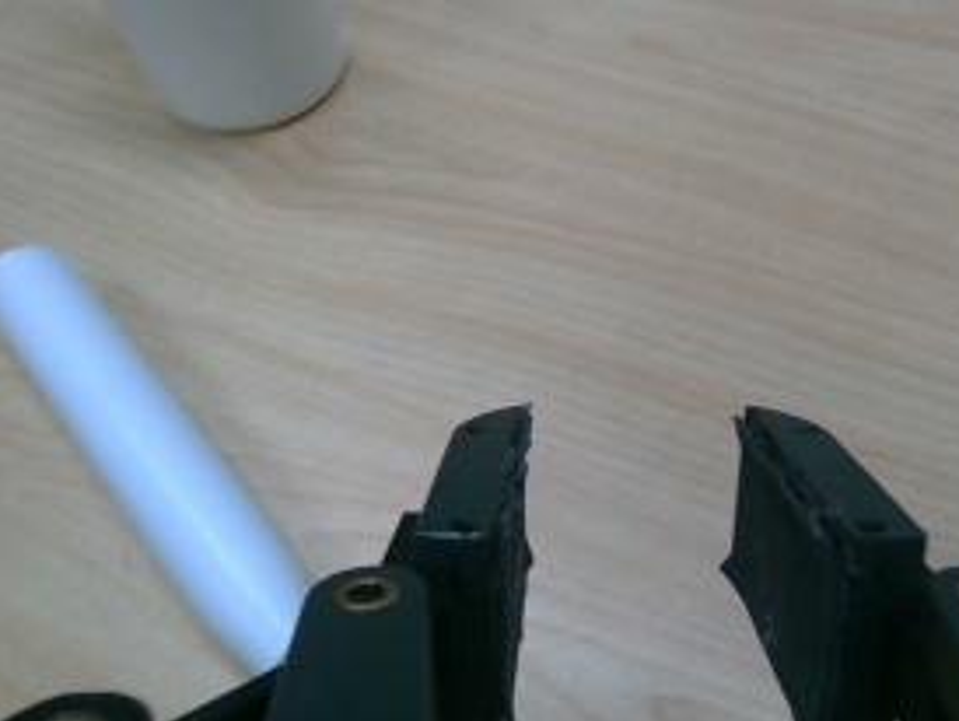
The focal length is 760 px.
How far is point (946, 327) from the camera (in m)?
0.21
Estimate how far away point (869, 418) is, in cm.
19.7
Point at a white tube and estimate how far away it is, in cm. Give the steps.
Pixel: (222, 551)
Edges: (107, 481), (188, 420)
Span in the image = sqrt((188 - 107)^2 + (481 - 420)^2) = 101 px
Real span ≈ 2.3 cm
Depth = focal length * real span / span in the image = 760 * 2.3 / 101 = 17.3 cm
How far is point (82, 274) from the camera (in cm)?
23.6
